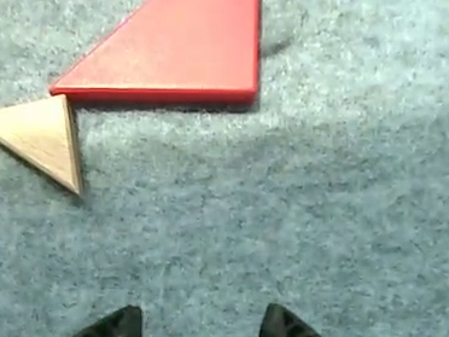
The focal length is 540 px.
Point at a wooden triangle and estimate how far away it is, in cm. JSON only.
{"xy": [41, 135], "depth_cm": 17.5}
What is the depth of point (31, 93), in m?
0.190
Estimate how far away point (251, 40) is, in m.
0.177
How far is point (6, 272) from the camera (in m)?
0.179
